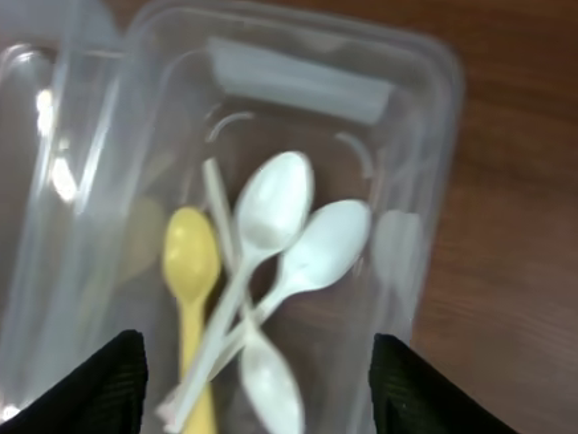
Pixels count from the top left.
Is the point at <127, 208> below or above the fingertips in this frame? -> above
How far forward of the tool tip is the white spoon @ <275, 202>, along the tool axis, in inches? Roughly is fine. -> 6 in
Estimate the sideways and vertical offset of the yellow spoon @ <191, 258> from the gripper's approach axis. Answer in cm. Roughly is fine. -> 4 cm left, then 6 cm down
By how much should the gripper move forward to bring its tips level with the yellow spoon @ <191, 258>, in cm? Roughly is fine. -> 14 cm
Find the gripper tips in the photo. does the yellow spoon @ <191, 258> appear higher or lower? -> higher
